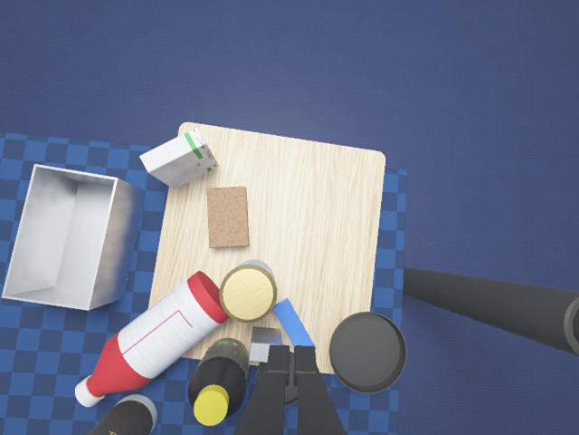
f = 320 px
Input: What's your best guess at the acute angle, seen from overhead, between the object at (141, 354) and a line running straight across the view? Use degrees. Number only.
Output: 38
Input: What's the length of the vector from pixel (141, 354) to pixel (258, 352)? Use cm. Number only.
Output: 12.4
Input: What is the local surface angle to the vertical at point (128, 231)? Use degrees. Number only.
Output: 0
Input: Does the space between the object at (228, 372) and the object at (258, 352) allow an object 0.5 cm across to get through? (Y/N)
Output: Y
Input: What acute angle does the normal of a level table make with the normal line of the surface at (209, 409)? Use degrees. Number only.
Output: 0
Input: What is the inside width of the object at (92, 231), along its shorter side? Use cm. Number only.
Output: 8.3
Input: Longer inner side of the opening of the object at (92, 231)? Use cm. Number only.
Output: 13.6
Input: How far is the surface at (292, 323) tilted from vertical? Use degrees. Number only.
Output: 90
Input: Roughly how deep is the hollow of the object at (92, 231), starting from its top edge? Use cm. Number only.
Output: 7.9
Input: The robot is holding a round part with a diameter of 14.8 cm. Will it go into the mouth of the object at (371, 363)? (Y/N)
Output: N
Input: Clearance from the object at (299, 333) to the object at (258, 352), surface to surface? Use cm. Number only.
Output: 0.5
